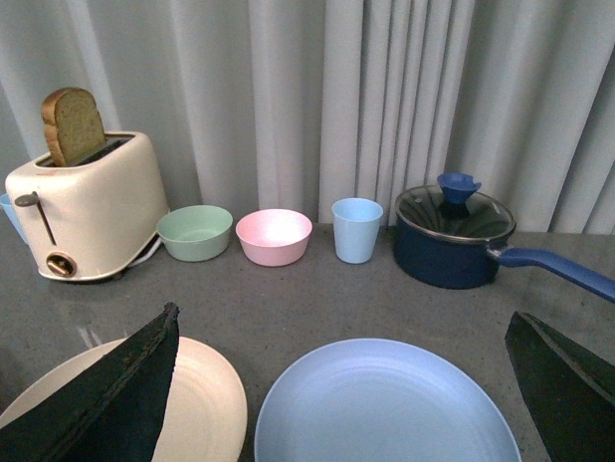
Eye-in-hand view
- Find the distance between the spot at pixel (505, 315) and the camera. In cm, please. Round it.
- About 51 cm
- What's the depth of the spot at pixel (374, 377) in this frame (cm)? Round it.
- About 42 cm
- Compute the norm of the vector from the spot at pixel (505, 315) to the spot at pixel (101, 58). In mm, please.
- About 686 mm
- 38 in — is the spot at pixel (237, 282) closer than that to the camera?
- Yes
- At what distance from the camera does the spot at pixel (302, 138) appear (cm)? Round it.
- About 66 cm
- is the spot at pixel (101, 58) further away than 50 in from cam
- No
